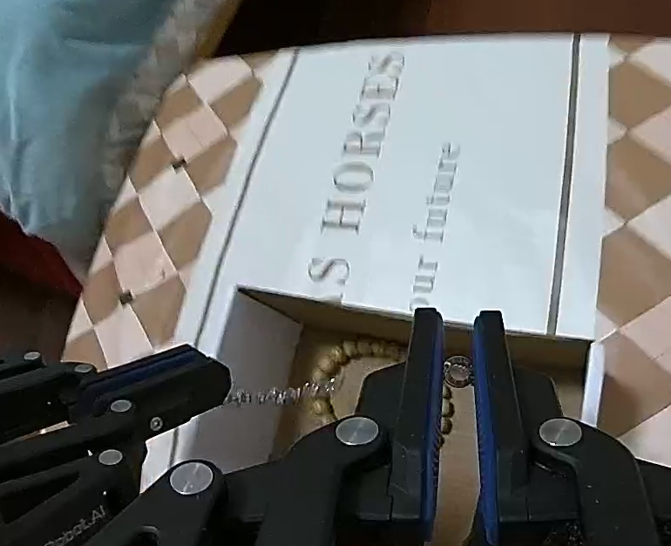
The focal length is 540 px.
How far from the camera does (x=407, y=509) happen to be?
71 millimetres

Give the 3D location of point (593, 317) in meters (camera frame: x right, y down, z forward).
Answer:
(0.131, 0.026, 0.254)

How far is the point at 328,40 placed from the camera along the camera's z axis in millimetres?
1076

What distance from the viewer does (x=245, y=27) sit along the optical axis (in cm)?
122.4

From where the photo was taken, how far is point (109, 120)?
20.05 inches

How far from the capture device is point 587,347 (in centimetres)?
19.6

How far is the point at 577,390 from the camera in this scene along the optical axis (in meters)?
0.243

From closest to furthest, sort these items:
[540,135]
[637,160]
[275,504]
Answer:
1. [275,504]
2. [637,160]
3. [540,135]

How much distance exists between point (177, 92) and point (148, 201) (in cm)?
11.5

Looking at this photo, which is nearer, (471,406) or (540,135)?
(471,406)

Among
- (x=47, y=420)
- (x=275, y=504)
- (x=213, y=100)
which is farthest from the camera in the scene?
(x=213, y=100)

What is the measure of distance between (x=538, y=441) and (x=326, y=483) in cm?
3.3

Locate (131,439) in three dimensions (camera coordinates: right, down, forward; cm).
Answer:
(-6.4, 5.1, 15.1)

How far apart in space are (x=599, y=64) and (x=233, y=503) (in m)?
0.333

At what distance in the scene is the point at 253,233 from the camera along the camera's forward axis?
373mm

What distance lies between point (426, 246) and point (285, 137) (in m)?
0.149

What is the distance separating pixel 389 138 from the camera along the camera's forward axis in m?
0.350

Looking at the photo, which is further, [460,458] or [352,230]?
[352,230]

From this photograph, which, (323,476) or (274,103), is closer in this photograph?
(323,476)

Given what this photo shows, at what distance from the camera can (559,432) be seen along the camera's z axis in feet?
0.251

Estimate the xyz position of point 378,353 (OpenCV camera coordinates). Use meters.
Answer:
(0.023, 0.044, 0.293)

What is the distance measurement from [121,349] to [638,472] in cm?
39.1

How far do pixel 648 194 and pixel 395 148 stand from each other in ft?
0.537
